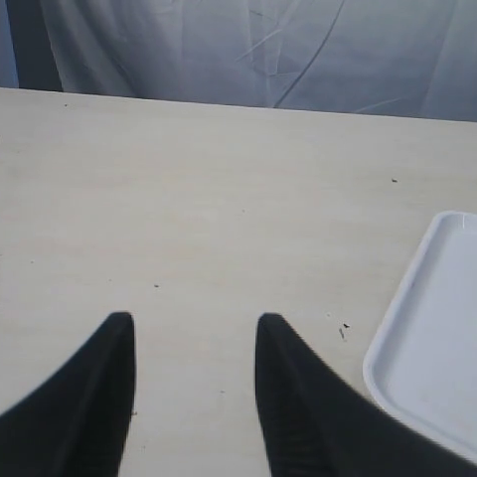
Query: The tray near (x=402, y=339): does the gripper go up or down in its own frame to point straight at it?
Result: down
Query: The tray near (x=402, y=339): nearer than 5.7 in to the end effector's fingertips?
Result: nope
